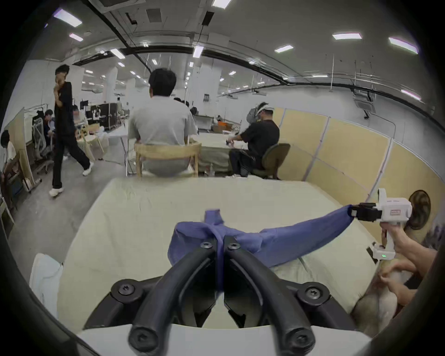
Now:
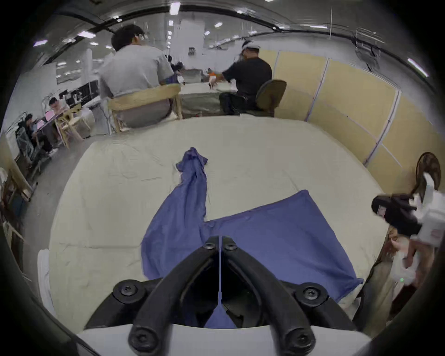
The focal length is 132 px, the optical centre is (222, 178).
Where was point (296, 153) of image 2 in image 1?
[293, 216]
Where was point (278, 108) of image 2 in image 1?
[280, 167]
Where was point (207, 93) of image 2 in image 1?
[220, 148]
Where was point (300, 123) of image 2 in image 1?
[301, 185]
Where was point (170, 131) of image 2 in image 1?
[190, 187]
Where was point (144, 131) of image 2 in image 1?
[166, 182]
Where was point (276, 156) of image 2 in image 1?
[276, 220]
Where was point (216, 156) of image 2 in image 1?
[229, 219]
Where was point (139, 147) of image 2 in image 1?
[164, 198]
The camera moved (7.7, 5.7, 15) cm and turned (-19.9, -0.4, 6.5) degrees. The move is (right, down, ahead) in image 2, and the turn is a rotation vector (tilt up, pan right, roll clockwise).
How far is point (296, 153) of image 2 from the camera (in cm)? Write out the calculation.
Match in image 1: (293, 216)
Lens distortion: too large to triangulate
Depth ≈ 61.6 cm
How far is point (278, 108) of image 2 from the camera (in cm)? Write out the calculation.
Match in image 1: (280, 167)
Lens distortion: too large to triangulate
Depth ≈ 192.5 cm
